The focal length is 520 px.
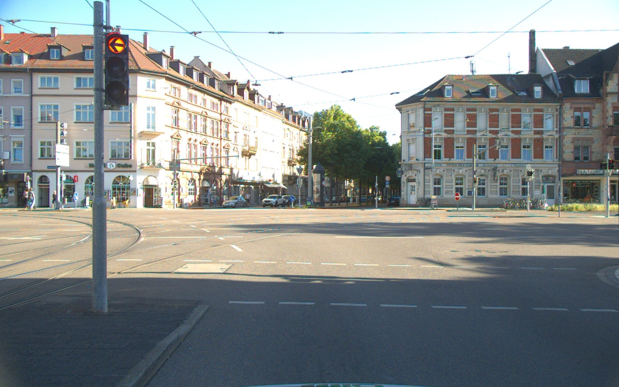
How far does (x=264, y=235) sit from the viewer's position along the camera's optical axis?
16.7m

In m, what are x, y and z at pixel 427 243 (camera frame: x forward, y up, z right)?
(15.13, -1.46, 3.29)

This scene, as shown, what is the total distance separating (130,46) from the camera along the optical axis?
6101 millimetres

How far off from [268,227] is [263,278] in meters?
11.5

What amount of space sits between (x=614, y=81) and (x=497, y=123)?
1358 cm

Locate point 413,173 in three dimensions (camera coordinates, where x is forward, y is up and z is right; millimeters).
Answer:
(58576, 1761, 11179)

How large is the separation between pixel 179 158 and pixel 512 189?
37228 mm

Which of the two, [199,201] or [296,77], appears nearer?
[296,77]

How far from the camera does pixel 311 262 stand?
10715mm

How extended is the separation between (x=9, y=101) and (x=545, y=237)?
58160mm

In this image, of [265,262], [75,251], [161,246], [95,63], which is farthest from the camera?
[161,246]

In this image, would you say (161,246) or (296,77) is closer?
(161,246)

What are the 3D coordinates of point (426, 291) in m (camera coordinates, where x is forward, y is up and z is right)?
(8.00, -1.48, 1.72)

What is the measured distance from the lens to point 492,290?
818 centimetres

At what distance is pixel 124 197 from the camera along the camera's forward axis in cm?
6071

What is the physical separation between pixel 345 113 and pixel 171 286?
208 feet

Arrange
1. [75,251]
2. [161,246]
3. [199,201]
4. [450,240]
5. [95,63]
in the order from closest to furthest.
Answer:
1. [95,63]
2. [75,251]
3. [161,246]
4. [450,240]
5. [199,201]

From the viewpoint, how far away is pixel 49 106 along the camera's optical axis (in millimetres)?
57129

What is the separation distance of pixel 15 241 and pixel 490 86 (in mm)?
53394

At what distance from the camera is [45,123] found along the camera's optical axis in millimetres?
57082

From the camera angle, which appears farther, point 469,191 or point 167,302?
point 469,191

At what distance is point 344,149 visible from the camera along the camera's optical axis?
2708 inches

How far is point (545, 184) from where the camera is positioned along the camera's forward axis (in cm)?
5835
